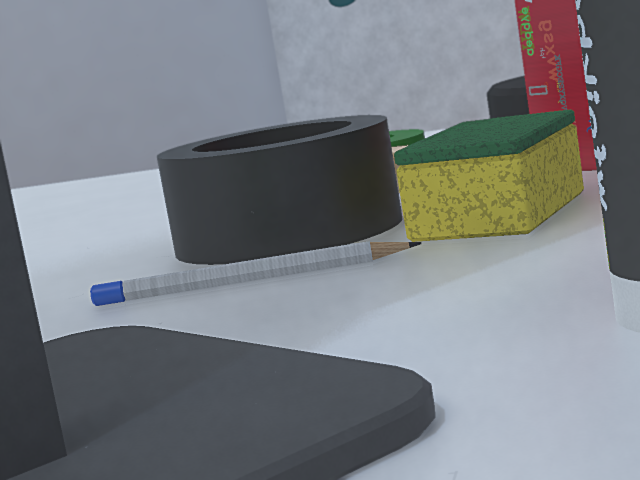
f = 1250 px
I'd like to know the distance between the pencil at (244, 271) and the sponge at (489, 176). About 11 cm.
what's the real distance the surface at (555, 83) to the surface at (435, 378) 33 cm or so.
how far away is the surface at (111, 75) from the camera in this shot 386 cm.
